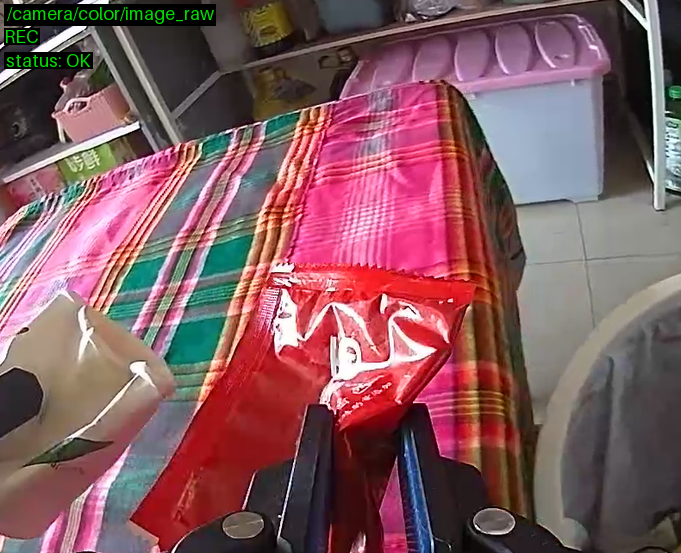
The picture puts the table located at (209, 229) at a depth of 15.3in.
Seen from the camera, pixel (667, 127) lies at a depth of 33.5in.
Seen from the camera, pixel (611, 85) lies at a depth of 45.9in.
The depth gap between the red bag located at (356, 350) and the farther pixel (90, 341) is 1.4in.
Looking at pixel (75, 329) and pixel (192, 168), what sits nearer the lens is pixel (75, 329).
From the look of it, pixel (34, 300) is 16.3in from the camera.
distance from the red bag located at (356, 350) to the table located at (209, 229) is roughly 11.0in
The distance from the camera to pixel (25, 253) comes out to 20.0in.
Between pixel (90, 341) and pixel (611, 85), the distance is 53.6in.
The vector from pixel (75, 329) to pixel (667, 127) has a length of 40.8in.
